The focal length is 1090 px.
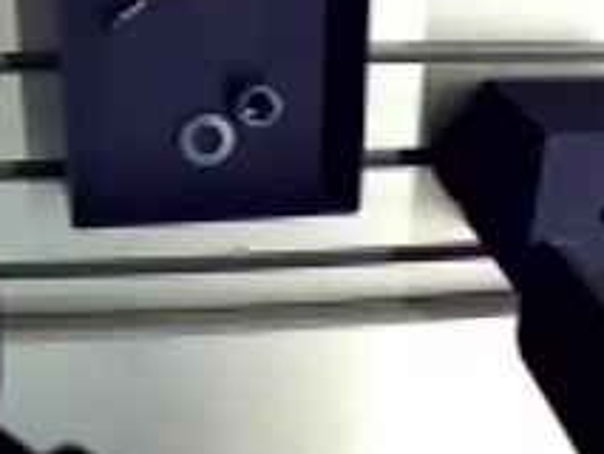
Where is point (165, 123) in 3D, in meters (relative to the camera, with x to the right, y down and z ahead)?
(-0.058, -0.044, 0.464)

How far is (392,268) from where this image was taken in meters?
0.527

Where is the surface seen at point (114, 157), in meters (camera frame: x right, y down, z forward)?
(-0.081, -0.030, 0.466)

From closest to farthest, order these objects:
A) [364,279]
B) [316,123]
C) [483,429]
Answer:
[316,123] < [364,279] < [483,429]

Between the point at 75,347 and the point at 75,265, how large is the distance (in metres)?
0.039

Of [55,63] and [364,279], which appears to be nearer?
[55,63]

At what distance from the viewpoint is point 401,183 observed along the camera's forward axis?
507 mm

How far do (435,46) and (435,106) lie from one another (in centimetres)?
2.7

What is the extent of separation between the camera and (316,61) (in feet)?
1.524

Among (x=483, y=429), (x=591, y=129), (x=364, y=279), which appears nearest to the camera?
(x=591, y=129)

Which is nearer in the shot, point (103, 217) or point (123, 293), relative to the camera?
point (103, 217)

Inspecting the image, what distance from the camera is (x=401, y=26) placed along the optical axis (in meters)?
0.474

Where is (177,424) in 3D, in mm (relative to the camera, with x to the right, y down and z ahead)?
(-60, 97, 528)

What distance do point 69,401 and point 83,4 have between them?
0.630 feet

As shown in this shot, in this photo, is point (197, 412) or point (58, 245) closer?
point (58, 245)

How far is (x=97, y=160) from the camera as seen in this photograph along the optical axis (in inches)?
18.28

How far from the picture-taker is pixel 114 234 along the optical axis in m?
0.488

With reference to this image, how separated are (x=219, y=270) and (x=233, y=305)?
0.020 metres

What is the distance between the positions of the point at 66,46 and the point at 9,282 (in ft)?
0.417

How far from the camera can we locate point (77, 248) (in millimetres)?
487

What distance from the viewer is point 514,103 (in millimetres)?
463

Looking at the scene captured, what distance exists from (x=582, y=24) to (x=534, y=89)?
0.041 m

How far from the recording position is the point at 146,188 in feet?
1.558
